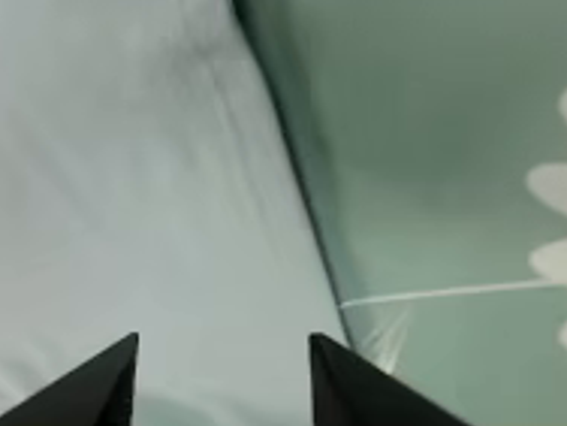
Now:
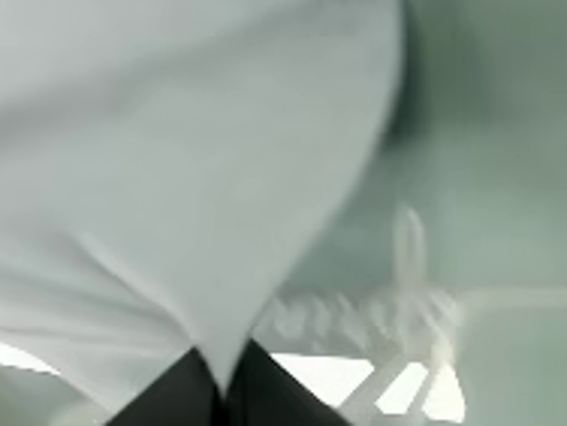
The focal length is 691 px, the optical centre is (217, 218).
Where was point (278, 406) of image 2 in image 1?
on the gripper
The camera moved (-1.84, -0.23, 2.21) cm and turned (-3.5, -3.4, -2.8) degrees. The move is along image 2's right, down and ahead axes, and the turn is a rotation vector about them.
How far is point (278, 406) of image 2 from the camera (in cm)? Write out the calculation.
Same point in image 1: it moves with the camera, so can't triangulate
Estimated depth ≈ 14.3 cm
